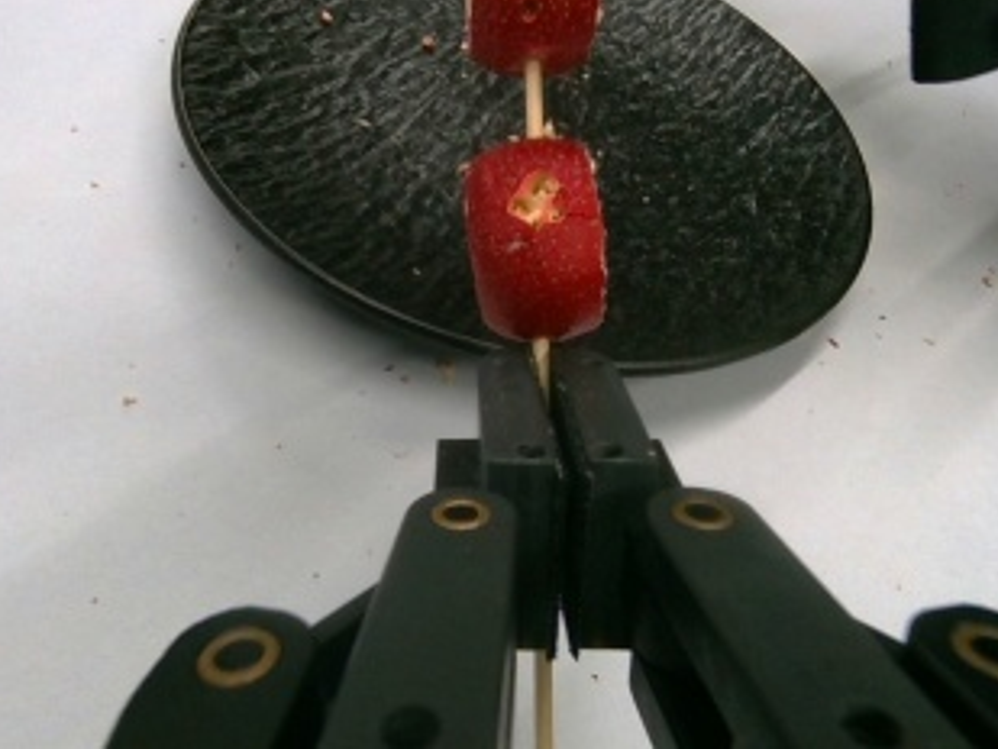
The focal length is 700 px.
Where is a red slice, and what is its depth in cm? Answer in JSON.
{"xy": [531, 205], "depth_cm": 8.9}
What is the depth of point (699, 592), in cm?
6.0
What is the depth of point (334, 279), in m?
0.152
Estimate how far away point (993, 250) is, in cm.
24.4
